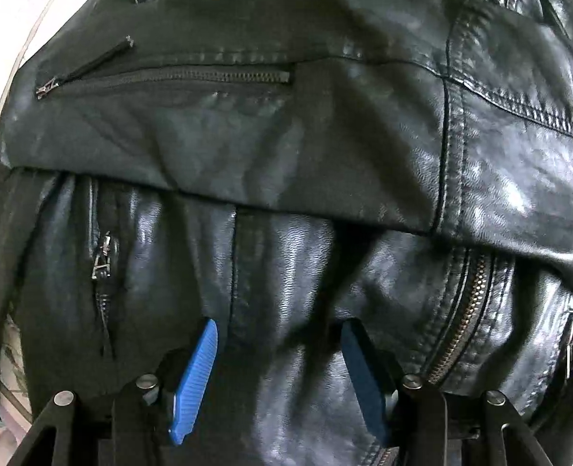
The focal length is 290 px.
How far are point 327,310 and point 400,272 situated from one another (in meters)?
0.032

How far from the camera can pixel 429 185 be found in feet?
0.311

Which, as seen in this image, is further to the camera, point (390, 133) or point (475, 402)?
point (390, 133)

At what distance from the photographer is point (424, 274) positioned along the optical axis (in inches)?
4.22

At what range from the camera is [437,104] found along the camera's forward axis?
0.092 metres

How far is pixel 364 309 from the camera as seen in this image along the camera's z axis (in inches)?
4.38

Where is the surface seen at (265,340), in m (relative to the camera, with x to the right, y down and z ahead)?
(-0.009, 0.044, 0.117)

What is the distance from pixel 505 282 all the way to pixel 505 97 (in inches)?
3.13

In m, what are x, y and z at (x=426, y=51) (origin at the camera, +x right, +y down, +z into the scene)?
(0.056, -0.073, 0.094)

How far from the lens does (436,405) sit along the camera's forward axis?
0.203ft

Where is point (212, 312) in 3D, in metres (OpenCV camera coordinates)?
(-0.031, 0.033, 0.119)

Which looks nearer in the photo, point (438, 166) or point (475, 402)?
point (475, 402)

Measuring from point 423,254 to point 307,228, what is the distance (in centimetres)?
4.7

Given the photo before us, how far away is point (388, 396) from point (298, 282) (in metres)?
0.057

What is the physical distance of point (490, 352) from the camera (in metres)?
0.098

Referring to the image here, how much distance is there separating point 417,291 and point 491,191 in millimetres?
49

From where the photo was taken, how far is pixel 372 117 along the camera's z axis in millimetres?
101

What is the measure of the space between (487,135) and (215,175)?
0.362 feet

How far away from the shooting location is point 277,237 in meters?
0.114

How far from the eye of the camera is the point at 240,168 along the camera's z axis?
11.3 centimetres
